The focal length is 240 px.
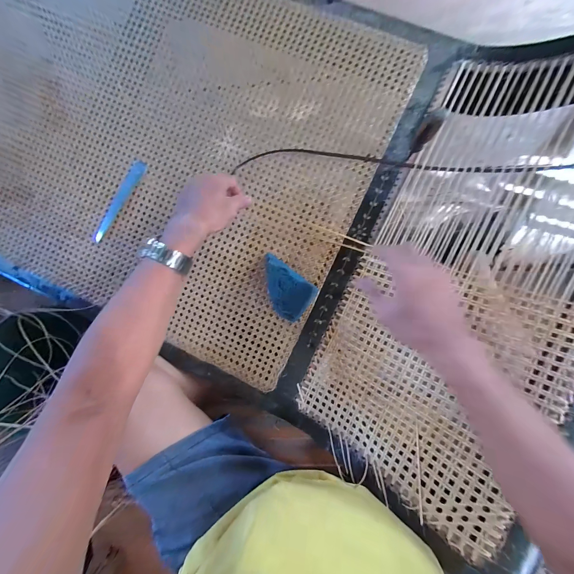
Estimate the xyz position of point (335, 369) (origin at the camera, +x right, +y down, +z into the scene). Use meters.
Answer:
(0.086, 0.148, 0.439)

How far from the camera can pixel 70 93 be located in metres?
0.490

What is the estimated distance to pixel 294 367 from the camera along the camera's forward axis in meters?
0.458

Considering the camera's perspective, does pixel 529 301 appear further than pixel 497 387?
Yes

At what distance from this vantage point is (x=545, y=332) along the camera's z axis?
30.4cm

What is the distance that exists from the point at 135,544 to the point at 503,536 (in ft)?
2.192

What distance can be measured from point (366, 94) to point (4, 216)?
765 millimetres

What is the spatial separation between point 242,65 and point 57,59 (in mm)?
387

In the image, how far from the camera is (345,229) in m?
0.449

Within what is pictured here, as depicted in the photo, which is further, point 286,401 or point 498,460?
point 286,401

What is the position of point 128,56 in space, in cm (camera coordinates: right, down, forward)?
(-31.3, -45.5, 48.4)

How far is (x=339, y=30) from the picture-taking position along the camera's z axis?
451 mm

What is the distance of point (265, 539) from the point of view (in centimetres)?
22.4

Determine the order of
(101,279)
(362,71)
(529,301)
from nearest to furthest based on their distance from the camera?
(529,301) → (362,71) → (101,279)

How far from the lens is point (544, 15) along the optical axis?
2.252 ft

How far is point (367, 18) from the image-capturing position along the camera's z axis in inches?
17.46

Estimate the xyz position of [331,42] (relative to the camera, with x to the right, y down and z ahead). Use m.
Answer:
(0.083, -0.453, 0.453)

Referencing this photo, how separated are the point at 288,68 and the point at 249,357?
1.797 feet

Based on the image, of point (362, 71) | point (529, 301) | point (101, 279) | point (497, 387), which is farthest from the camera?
point (101, 279)

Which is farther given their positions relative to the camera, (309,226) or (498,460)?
(309,226)

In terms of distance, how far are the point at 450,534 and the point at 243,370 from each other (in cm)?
36.4

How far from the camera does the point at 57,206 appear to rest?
0.503m

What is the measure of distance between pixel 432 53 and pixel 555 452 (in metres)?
0.608
